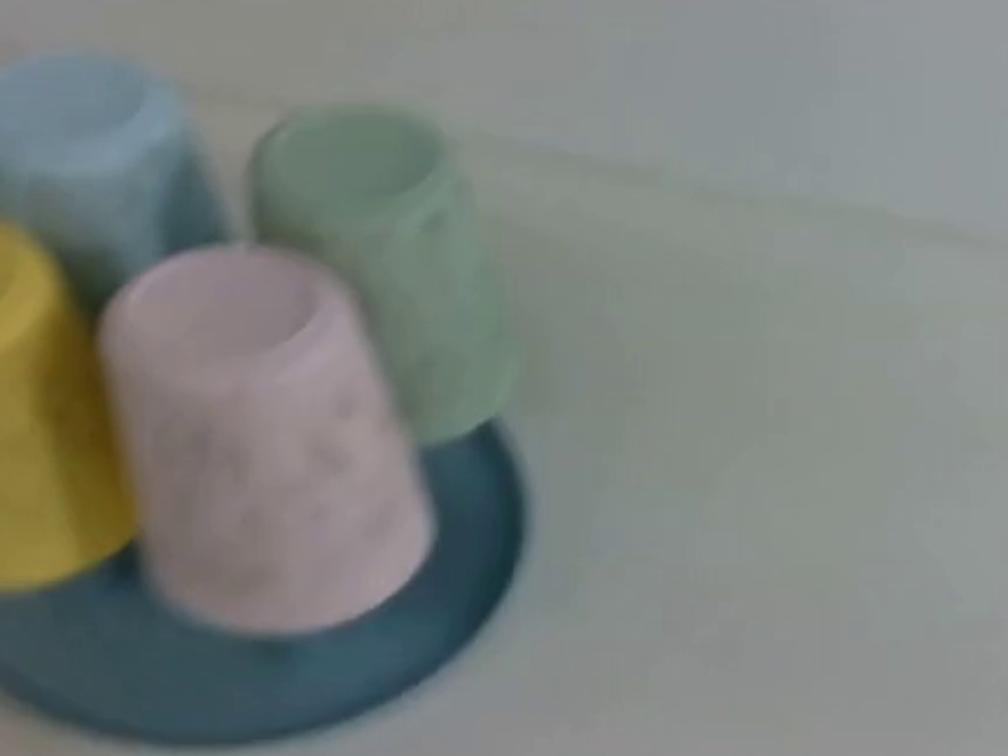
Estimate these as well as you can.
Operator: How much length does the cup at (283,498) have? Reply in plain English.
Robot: I make the cup at (283,498) about 10.0 centimetres.
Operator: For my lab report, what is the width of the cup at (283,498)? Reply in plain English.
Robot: About 6.4 centimetres across.
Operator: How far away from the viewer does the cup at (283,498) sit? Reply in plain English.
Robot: Approximately 34.7 centimetres.
